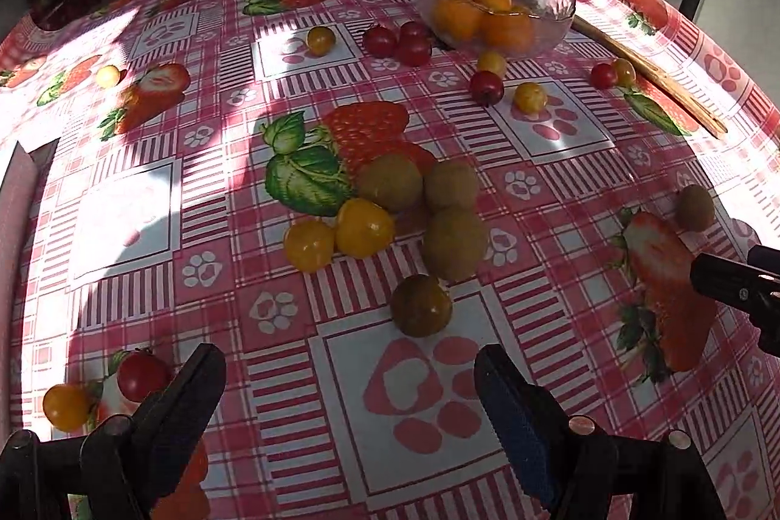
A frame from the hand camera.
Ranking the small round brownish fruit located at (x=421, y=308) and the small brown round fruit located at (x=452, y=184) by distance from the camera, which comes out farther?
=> small brown round fruit
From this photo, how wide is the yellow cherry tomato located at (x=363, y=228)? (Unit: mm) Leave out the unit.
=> 22
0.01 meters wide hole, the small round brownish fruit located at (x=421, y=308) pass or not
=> no
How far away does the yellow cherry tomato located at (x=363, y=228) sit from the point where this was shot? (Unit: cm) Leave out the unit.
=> 14.0
